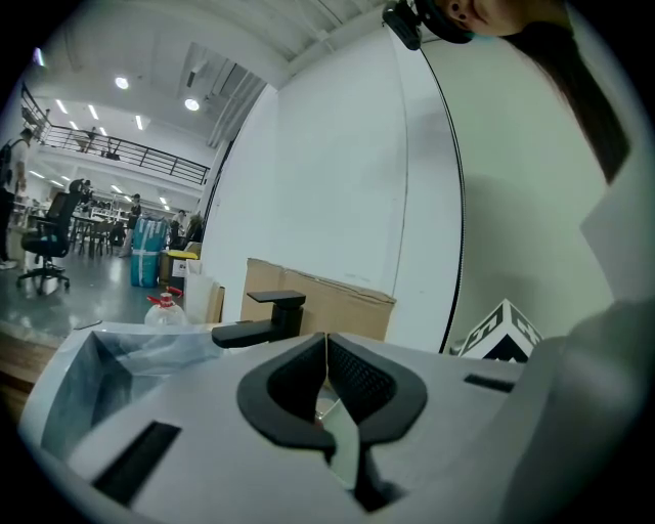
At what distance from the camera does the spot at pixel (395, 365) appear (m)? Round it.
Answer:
0.06 meters
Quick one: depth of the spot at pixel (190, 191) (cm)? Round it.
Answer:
413 centimeters
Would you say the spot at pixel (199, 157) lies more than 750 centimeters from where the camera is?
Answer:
no
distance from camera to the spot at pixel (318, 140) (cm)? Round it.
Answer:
46 centimeters
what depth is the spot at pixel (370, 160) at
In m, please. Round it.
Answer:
0.31 meters
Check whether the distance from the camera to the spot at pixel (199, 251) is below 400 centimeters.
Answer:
yes
